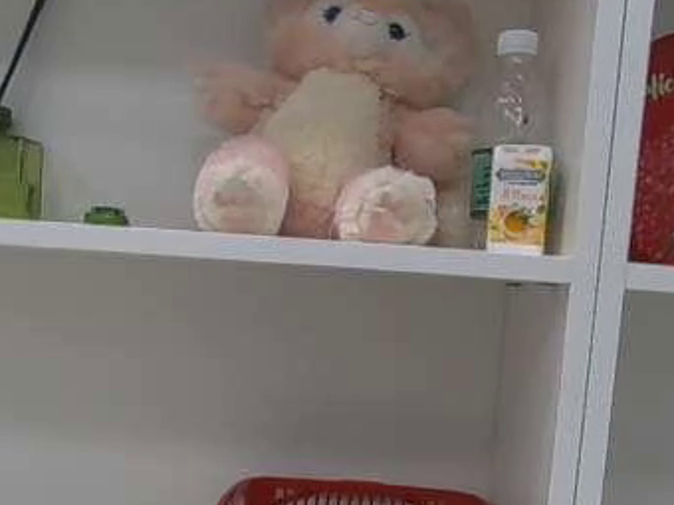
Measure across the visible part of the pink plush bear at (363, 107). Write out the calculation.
True span ~ 21.5 cm
Opposite edges: (206, 99), (459, 113)
Apparent span = sqrt((459 - 206)**2 + (113 - 99)**2) = 253 px
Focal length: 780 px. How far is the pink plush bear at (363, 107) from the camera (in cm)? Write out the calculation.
Distance = focal length * true span / apparent span = 780 * 21.5 / 253 = 66.3 cm
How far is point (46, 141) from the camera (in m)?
0.764
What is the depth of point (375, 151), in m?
0.650
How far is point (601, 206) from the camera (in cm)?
53.0
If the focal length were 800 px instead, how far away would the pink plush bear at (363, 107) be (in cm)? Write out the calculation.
Distance = focal length * true span / apparent span = 800 * 21.5 / 253 = 68.0 cm
